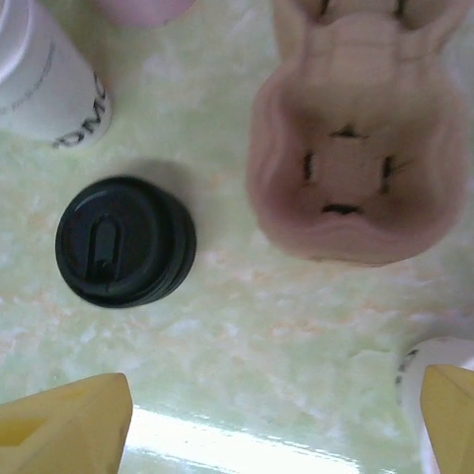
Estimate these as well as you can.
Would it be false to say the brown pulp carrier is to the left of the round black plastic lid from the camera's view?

yes

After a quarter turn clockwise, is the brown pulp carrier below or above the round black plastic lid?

below

